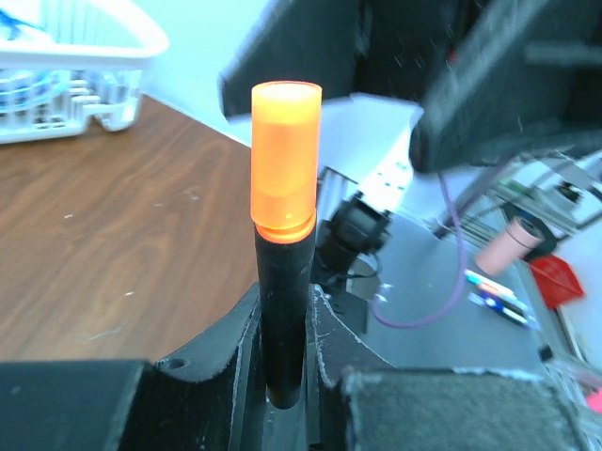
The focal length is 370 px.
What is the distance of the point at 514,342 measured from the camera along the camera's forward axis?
0.709m

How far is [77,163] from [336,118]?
490 mm

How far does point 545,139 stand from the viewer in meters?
0.103

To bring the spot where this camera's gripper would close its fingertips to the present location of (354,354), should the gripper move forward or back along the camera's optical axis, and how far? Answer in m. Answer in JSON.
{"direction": "back", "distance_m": 0.072}

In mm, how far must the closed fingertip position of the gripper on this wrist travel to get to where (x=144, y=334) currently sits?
333

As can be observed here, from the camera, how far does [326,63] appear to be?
0.146 m

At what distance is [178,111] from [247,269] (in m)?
0.411

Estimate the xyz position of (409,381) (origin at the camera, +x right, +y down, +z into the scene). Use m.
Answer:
(0.009, 0.014, 0.032)

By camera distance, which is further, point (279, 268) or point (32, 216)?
point (32, 216)

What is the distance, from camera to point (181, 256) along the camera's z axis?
1.674ft

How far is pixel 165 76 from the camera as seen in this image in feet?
2.592

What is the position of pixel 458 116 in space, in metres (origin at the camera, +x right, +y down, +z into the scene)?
(0.030, -0.023, 0.073)

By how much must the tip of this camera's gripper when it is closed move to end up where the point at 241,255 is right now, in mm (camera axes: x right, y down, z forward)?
(-93, 16, 415)

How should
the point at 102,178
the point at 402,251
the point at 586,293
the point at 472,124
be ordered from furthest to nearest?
the point at 586,293 > the point at 402,251 > the point at 102,178 > the point at 472,124

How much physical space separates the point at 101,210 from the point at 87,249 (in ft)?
0.235

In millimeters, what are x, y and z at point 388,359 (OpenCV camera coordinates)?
(120, 194, 542)

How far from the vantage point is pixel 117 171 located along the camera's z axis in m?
0.565

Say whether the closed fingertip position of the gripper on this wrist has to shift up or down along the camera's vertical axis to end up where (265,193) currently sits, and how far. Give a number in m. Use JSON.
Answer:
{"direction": "up", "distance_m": 0.033}

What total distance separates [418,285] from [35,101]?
676 millimetres

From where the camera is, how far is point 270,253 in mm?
93

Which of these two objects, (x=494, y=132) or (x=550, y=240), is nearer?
(x=494, y=132)

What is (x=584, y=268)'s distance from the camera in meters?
2.531

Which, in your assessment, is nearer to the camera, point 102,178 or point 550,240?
point 102,178

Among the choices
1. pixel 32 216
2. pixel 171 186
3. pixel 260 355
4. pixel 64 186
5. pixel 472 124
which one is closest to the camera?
pixel 472 124

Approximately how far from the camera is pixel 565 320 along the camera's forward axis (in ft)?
8.059

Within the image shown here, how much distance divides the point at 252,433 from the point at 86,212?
49.7 centimetres

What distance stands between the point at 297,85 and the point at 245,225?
1.785 ft
